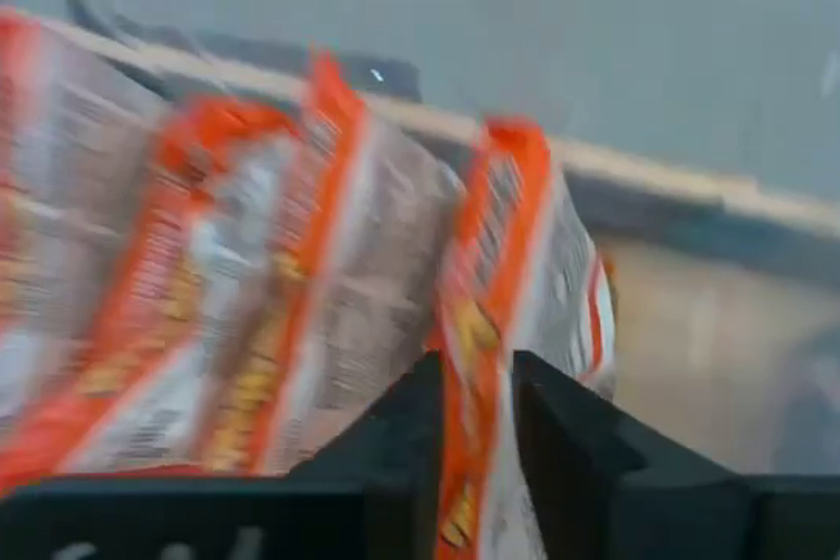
Distance, please: fingertips to the orange Maruchan packet at column 115, row 425. (Unit: cm) Return JSON.
Answer: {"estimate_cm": 10.1}
